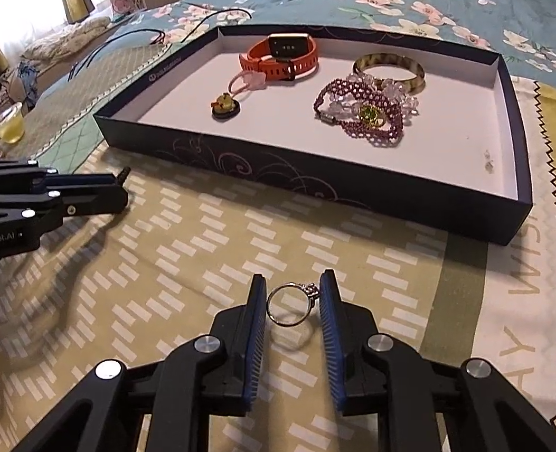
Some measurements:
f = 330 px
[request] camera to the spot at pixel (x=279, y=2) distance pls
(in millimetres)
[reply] Around 751 millimetres
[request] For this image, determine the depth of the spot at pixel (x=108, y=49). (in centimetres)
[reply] Around 76.2 centimetres
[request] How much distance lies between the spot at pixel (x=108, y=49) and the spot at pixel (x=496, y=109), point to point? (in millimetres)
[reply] Around 979 millimetres
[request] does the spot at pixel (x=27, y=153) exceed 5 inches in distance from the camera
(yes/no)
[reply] Yes
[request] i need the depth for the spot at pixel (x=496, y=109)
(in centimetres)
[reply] Around 20.0 centimetres
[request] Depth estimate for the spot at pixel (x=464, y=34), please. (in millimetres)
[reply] Around 471 millimetres
